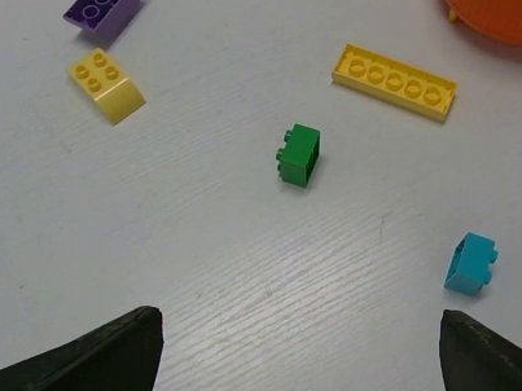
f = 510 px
Suppose the image is mirrored top-to-bottom; is the yellow brick seen at (97,74) then positioned higher in it than the purple brick seen at (106,7)?
Answer: yes
If I widen the canvas only on the side where the purple brick seen at (106,7) lies relative to the gripper, do I extend the right or left edge?
Answer: left
